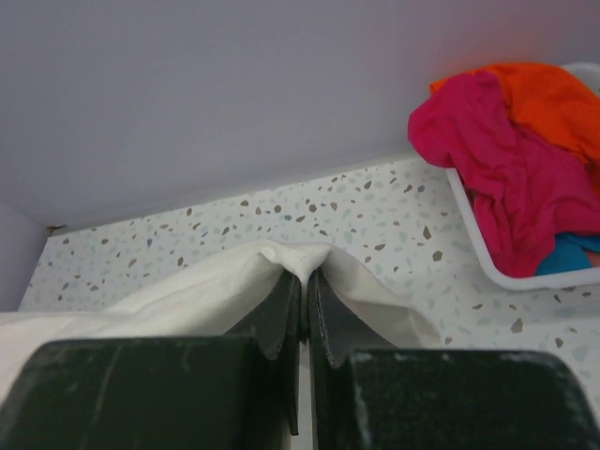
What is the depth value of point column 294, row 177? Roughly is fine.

I'd estimate 0.74 m.

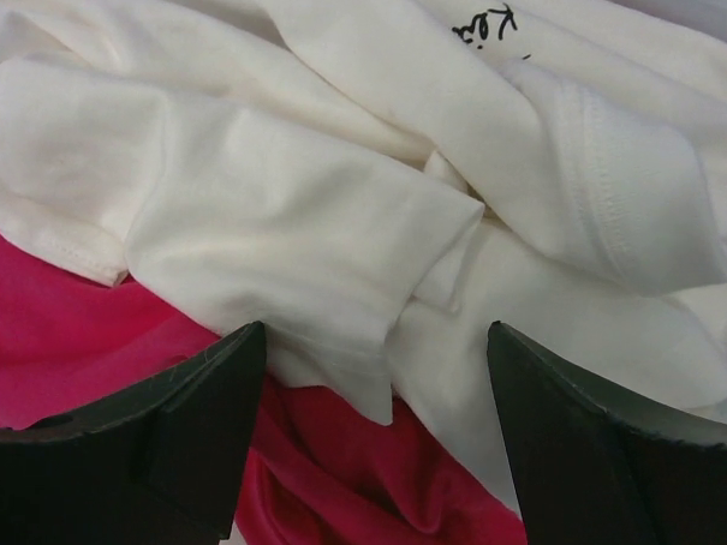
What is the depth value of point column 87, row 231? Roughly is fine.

I'd estimate 0.17 m.

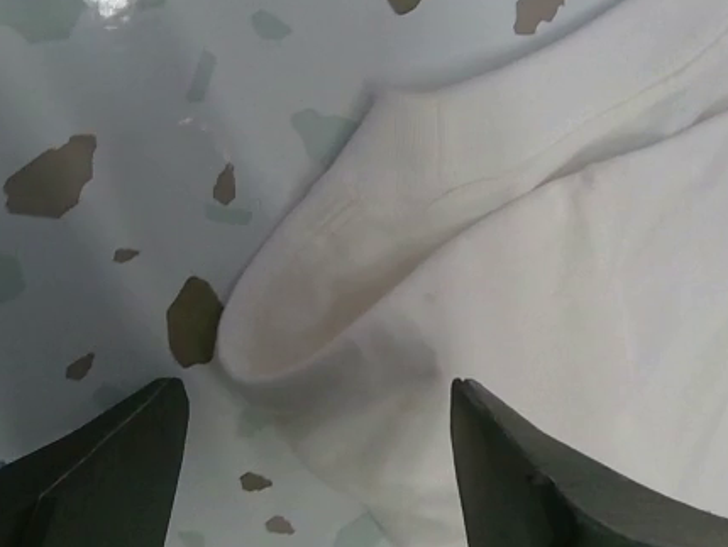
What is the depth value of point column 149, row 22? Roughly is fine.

I'd estimate 0.13 m.

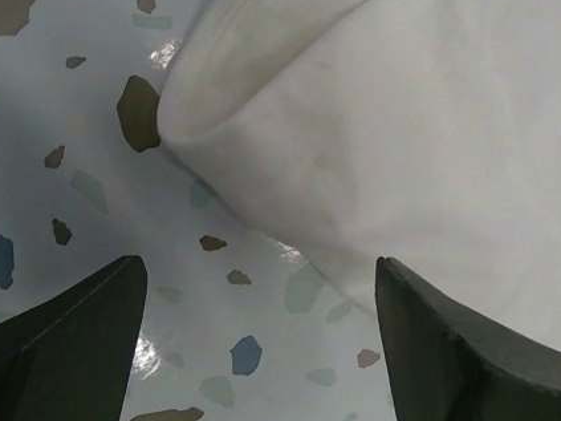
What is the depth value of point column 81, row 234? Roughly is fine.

I'd estimate 0.15 m.

